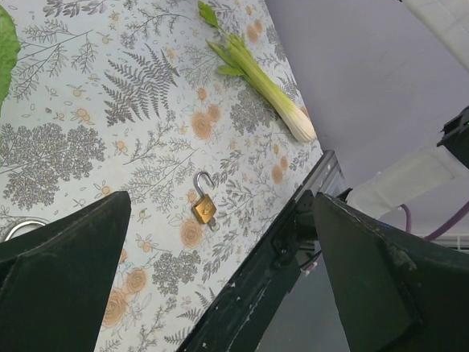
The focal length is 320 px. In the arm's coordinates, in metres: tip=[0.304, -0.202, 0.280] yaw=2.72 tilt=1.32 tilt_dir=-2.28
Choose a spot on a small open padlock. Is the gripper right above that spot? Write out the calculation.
Small open padlock: pixel (204, 207)
Spot straight below the gripper: (34, 231)
Error right in the image ~ 0.223 m
Error up in the image ~ 0.052 m
Image right, in the arm's axes = (cos(yaw), sin(yaw)) = (cos(2.72), sin(2.72)) = (-0.912, 0.409)
Image up, in the arm's axes = (-sin(yaw), cos(yaw)) = (-0.409, -0.912)
Move = error right * image right + error up * image up = 0.223 * (-0.912, 0.409) + 0.052 * (-0.409, -0.912) = (-0.225, 0.044) m
Target = tip + move = (0.304, -0.202) + (-0.225, 0.044) = (0.079, -0.158) m
Distance to move = sqrt((-0.225)**2 + 0.044**2) = 0.229 m
Lined up (within 0.02 m)? 0.229 >= 0.02, so no
